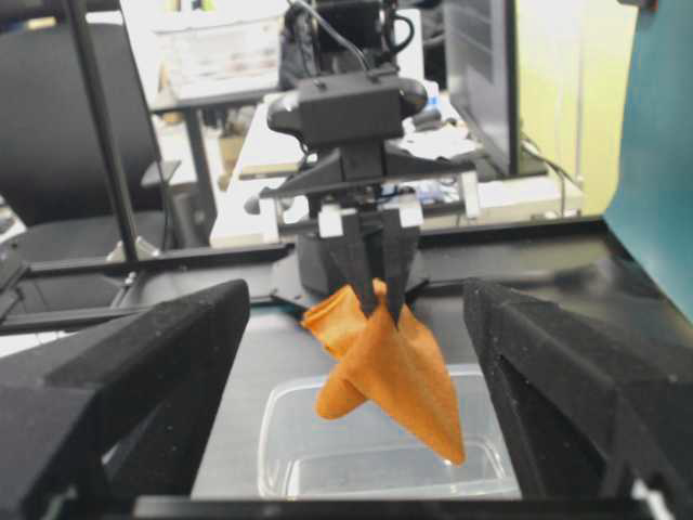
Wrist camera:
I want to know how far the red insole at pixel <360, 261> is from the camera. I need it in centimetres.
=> The camera can't see the red insole from here.
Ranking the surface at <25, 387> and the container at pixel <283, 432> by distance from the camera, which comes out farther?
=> The container at pixel <283, 432>.
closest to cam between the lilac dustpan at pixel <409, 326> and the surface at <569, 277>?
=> This photo doesn't show any lilac dustpan.
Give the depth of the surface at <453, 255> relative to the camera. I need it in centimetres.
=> 84.9cm.
